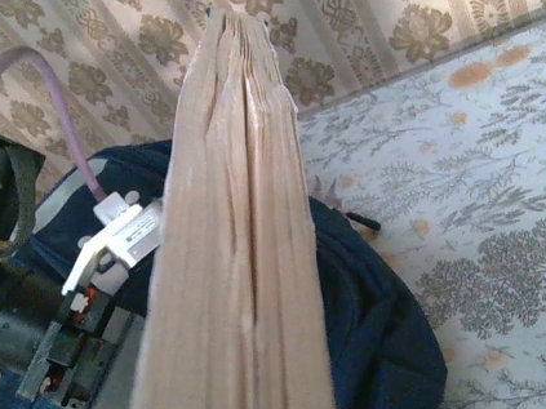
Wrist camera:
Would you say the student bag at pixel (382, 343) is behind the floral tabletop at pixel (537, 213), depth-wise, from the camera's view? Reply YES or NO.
NO.
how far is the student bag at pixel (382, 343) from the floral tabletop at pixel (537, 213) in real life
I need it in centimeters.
About 17 centimeters.
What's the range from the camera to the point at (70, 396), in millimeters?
About 256 millimeters.
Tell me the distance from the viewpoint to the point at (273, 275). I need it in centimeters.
About 7 centimeters.
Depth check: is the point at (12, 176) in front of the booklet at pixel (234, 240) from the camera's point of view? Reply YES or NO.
NO.
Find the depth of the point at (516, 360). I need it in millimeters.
About 310 millimeters.
